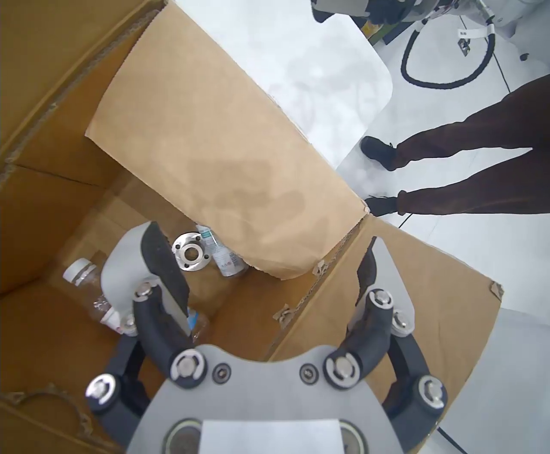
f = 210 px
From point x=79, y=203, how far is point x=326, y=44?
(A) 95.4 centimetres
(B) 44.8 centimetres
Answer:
B
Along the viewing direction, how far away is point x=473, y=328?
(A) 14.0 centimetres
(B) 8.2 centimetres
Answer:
A
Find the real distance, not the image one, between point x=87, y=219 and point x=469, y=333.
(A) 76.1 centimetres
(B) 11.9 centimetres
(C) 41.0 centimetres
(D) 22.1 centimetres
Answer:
C
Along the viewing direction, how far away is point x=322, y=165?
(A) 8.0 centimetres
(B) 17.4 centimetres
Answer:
B
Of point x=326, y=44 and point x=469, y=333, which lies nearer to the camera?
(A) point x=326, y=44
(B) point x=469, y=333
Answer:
B
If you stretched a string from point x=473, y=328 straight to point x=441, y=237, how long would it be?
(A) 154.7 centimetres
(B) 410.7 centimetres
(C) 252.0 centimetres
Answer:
A
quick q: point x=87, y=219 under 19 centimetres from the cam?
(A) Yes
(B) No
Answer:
B
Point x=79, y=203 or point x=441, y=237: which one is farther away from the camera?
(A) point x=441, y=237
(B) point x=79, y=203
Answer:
A
